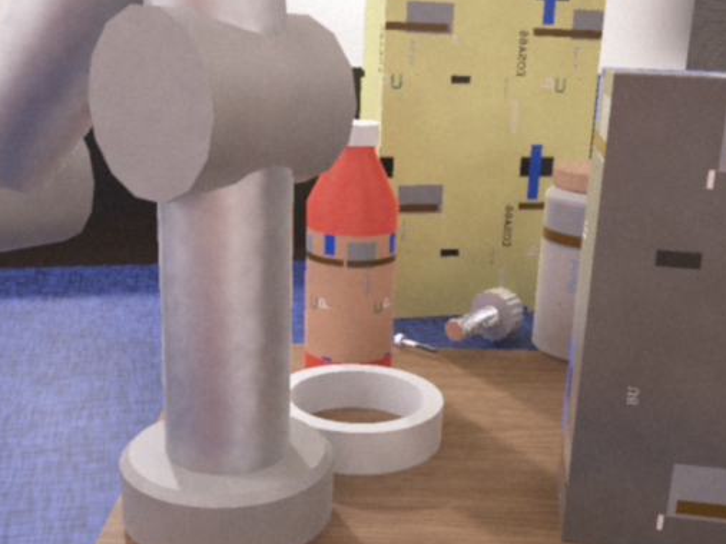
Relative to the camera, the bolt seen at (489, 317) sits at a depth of 655 millimetres.
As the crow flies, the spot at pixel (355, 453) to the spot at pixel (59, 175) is 204 millimetres.
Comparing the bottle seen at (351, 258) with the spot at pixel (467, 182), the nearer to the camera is the bottle seen at (351, 258).
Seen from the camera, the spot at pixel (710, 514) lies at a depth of 391 millimetres.
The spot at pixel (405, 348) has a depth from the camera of 652 millimetres.
